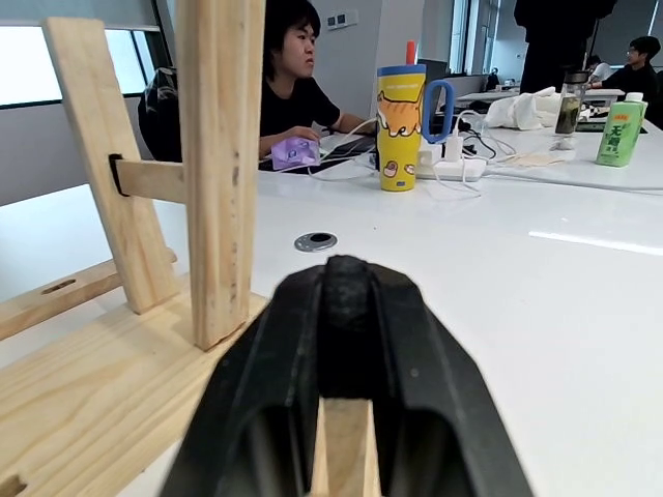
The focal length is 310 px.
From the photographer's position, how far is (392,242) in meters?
0.382

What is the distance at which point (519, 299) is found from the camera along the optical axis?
0.881 feet

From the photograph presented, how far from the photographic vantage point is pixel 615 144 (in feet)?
2.082

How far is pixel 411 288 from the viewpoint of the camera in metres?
0.078

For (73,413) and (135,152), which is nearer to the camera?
(73,413)

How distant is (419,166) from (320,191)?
8.52 inches

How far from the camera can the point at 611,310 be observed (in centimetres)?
24.8

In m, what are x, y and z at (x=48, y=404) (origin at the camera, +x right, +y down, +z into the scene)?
(-0.175, 0.085, 0.188)

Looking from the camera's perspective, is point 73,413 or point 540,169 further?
point 540,169

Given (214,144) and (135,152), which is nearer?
(214,144)

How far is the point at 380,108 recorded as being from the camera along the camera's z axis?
563mm

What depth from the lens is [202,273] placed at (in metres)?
0.188

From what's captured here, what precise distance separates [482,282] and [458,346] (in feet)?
0.835

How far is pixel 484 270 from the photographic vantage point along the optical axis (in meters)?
0.312

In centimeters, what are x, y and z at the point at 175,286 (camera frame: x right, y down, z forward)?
(-14.2, 2.0, 27.8)

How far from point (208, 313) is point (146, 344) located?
68 millimetres

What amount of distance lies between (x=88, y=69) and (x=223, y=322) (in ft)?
0.659

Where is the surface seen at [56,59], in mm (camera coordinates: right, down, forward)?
(-186, -136, 205)

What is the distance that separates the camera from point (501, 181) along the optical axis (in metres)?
0.570

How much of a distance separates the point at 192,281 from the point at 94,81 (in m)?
0.164

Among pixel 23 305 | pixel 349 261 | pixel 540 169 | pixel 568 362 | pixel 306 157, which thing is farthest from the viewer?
pixel 306 157

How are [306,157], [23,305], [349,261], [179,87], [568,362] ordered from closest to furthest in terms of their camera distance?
[349,261], [179,87], [568,362], [23,305], [306,157]

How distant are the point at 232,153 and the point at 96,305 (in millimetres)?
243
